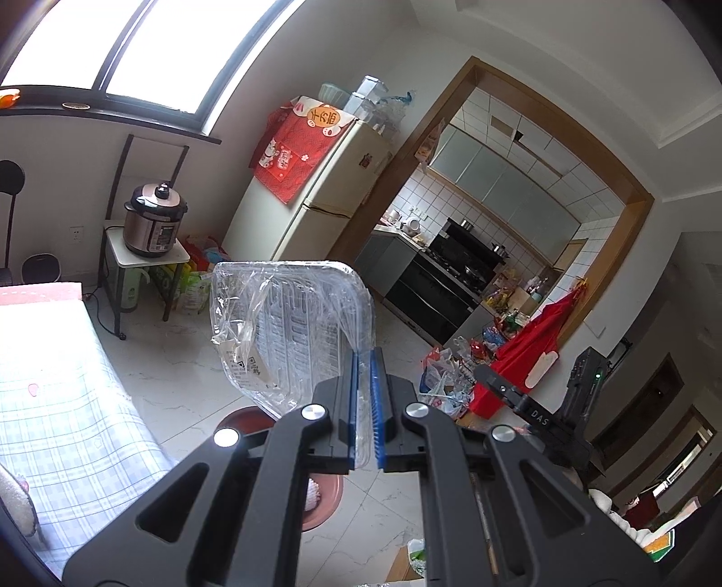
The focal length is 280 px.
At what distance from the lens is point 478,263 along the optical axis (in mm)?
3167

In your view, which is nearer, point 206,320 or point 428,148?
point 206,320

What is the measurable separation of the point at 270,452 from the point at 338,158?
1336mm

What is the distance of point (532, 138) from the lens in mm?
1825

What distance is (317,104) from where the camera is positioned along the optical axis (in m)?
1.217

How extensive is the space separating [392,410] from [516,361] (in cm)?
174.2

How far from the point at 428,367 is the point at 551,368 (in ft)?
3.725

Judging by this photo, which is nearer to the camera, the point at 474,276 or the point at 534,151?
the point at 534,151

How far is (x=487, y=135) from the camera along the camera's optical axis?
2486 mm

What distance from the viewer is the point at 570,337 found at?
136.8 centimetres

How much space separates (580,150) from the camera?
1308 millimetres

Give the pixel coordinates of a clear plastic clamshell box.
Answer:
(289, 329)

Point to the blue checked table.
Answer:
(58, 397)

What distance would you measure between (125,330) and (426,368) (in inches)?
90.19

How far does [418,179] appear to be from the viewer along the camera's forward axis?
348.2cm

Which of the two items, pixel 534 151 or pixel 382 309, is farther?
pixel 382 309

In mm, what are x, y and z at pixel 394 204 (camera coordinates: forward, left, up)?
(3644, -449, 1166)

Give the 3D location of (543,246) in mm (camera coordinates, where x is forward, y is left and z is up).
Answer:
(2757, -2154, 519)

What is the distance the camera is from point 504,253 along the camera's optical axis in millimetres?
3106
